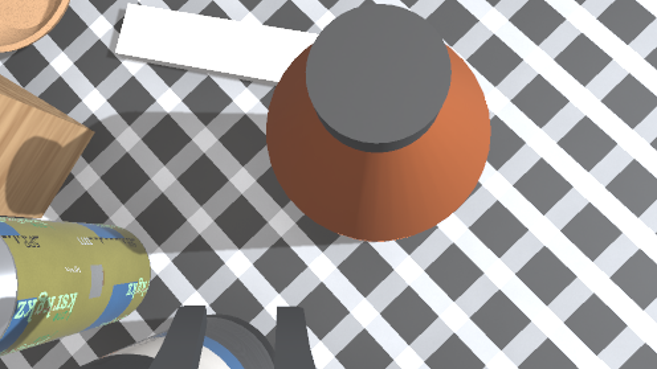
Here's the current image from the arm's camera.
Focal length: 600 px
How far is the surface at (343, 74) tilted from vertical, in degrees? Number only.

90

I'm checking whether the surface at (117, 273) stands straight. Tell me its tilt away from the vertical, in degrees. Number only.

0

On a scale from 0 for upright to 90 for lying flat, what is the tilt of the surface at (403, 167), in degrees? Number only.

28

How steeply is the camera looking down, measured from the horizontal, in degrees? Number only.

83

